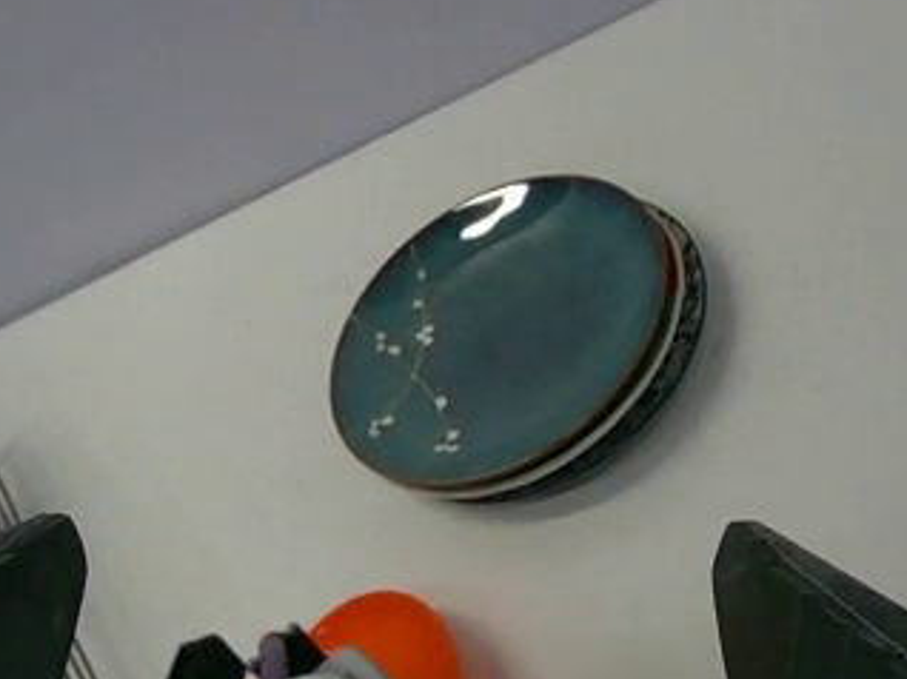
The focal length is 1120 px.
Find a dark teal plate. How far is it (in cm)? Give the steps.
Pixel: (497, 338)
Opposite edges: (341, 431), (658, 233)
Size in the image = sqrt((658 - 341)**2 + (431 - 233)**2) = 374 px
True size ~ 21.2 cm
Distance from the camera = focal length * true size / size in the image = 1120 * 21.2 / 374 = 63.5 cm
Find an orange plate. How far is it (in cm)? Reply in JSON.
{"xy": [389, 626], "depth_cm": 58.8}
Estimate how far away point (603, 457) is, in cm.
58.5
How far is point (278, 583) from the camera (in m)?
0.680
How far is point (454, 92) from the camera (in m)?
0.875
